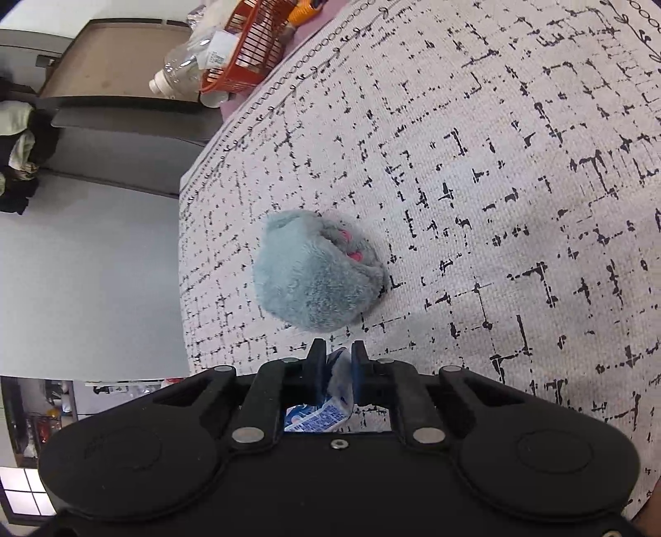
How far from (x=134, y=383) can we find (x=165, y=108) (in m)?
1.380

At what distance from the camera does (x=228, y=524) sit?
32 mm

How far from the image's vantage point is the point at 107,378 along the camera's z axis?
3.195ft

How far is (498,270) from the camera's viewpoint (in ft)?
0.522

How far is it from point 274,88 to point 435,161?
0.849 feet

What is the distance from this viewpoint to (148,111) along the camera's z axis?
0.500 meters

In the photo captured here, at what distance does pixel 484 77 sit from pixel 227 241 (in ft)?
1.120

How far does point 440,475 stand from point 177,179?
1.579 metres

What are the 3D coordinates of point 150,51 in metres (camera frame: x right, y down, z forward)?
(-0.475, -0.555, 0.511)

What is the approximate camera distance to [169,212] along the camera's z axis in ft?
4.628

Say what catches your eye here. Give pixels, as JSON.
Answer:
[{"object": "small blue-and-white packet", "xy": [318, 417]}]

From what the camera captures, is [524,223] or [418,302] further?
[418,302]

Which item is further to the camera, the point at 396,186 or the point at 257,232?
the point at 257,232

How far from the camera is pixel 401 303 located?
0.209m

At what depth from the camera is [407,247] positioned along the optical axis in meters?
0.210

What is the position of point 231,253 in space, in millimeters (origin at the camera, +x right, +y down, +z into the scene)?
(-135, -24, 372)

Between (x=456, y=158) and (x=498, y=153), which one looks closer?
(x=498, y=153)

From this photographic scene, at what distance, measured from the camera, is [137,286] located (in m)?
1.194
